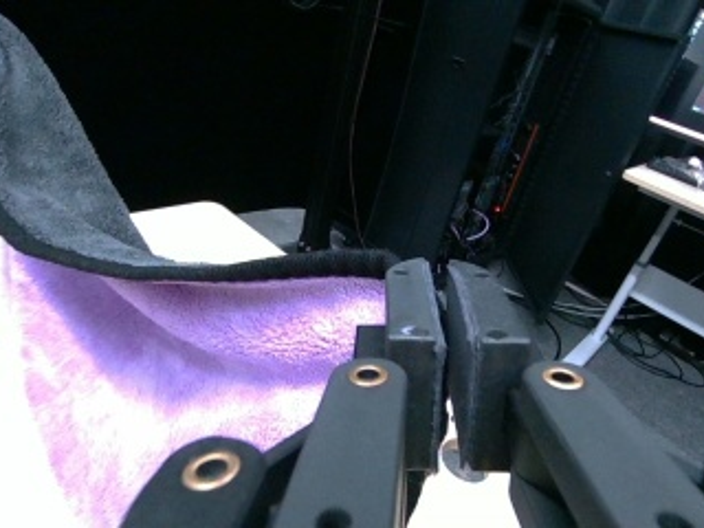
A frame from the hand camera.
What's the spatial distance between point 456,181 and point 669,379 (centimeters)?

roughly 122.2cm

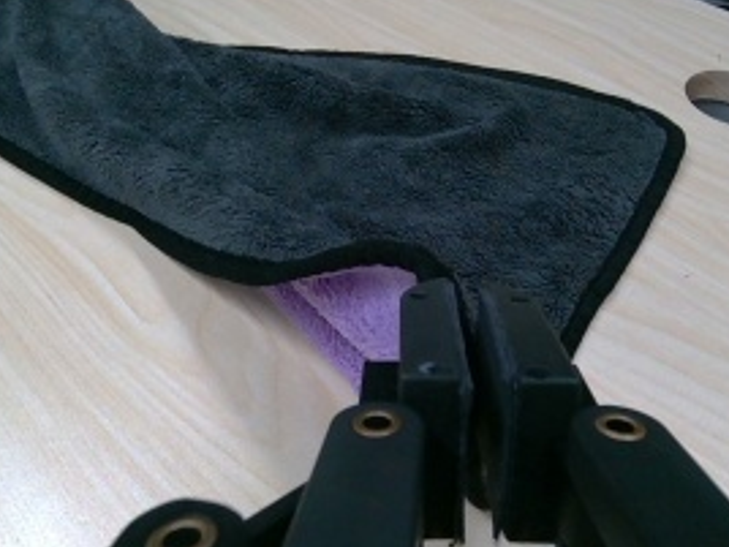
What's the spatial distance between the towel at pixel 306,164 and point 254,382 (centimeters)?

roughly 10.7cm

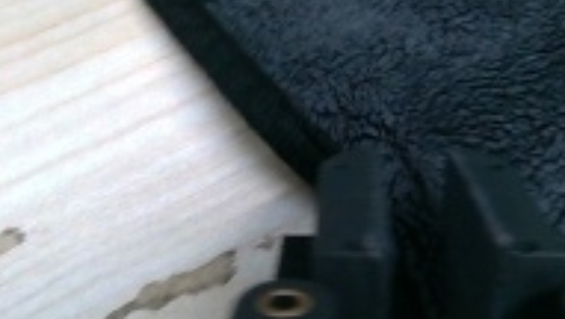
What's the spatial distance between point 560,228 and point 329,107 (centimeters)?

roughly 4.0cm

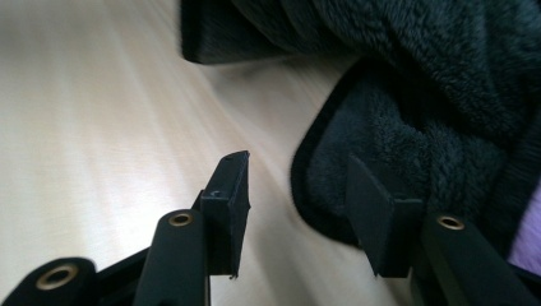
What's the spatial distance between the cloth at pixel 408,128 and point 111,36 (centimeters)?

roughly 18.8cm

